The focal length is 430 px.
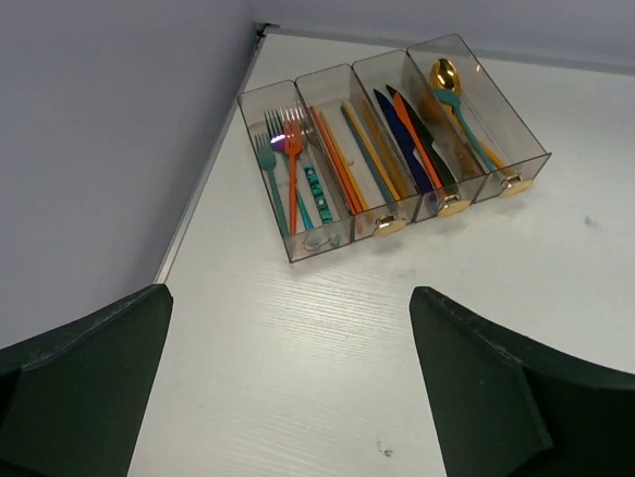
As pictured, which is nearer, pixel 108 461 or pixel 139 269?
pixel 108 461

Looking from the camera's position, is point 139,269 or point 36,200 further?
point 139,269

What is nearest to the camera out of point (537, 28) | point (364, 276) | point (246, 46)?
point (364, 276)

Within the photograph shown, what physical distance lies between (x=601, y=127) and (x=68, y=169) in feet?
2.072

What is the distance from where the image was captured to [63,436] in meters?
0.083

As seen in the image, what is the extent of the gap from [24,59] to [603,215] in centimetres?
60.2

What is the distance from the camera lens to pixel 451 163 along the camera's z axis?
1.802 ft

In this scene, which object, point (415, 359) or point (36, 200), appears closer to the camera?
point (36, 200)

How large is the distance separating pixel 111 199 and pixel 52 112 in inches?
4.56

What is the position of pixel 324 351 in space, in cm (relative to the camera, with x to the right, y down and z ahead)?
(0.7, 12.1, 45.5)

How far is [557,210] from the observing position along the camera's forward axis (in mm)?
512

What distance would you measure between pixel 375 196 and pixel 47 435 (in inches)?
19.02

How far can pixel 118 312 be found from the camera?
0.364 ft

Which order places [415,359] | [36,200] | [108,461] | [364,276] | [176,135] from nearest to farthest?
[108,461] < [36,200] < [415,359] < [364,276] < [176,135]

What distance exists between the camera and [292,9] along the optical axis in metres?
0.685

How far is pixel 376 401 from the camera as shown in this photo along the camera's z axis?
42.8cm

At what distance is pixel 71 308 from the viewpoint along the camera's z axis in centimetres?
41.8

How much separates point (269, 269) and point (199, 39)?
12.79 inches

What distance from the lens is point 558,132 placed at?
56.4 centimetres

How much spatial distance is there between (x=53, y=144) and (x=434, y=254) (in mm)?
401

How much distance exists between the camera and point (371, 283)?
1.595ft

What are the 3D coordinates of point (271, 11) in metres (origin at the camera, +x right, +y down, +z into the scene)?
(-0.075, -0.372, 0.698)

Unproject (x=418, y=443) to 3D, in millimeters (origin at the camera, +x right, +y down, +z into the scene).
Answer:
(98, 198, 408)
